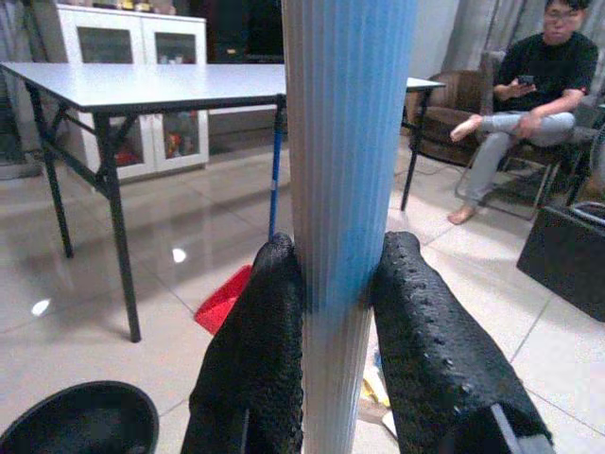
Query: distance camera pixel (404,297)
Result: Around 2.9 inches
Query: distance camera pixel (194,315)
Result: Around 49.8 inches
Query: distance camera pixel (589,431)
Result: Around 39.6 inches
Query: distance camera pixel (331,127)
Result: Around 2.6 inches
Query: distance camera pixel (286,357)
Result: Around 2.5 inches
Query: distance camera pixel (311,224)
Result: Around 3.1 inches
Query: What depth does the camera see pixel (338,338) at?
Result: Around 3.8 inches
